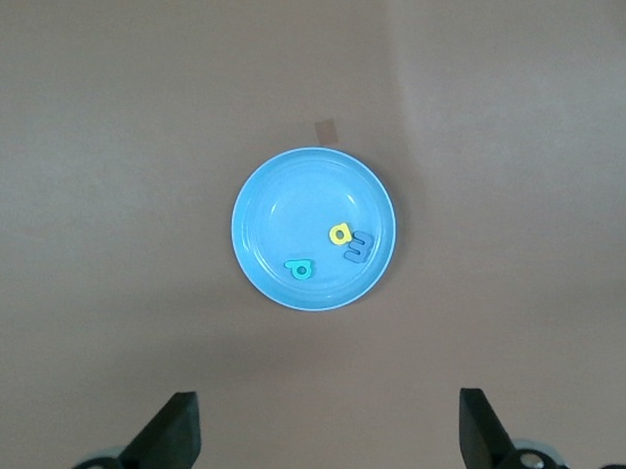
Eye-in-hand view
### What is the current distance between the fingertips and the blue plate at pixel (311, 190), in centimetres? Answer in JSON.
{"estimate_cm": 40.2}

